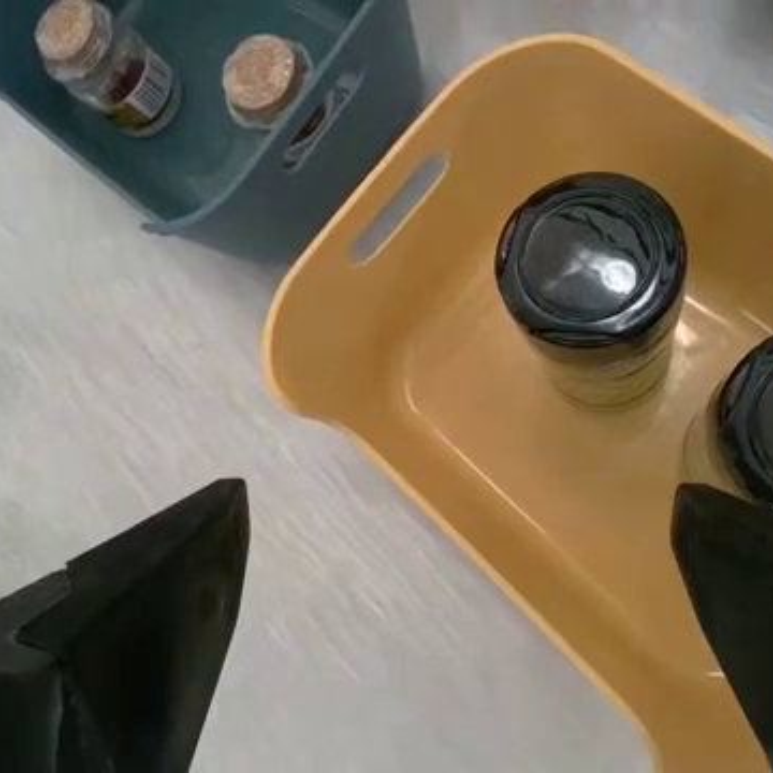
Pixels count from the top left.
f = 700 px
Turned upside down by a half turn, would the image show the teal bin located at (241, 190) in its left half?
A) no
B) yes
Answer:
A)
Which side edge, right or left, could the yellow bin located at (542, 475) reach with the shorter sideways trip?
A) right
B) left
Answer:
A)
